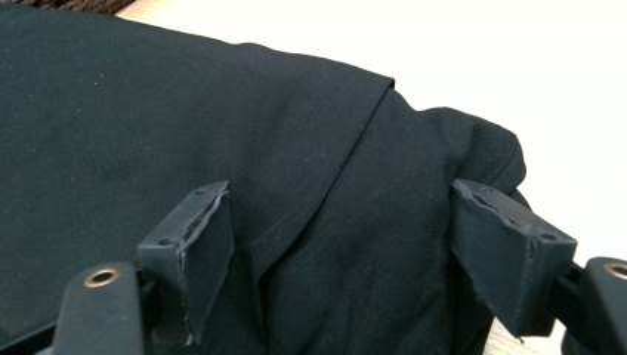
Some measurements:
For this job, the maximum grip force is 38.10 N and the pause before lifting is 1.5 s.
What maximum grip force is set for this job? 38.10 N
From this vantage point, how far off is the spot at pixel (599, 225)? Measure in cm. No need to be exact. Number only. 15
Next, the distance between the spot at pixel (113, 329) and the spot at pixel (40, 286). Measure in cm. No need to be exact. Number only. 9
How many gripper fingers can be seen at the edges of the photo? Two
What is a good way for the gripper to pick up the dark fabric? Pinch a raised fold and lift gently
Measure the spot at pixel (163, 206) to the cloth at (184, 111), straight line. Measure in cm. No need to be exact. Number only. 5
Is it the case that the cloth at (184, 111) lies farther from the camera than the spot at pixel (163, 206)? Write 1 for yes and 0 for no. 1
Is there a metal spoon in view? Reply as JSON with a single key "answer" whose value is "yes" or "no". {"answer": "no"}
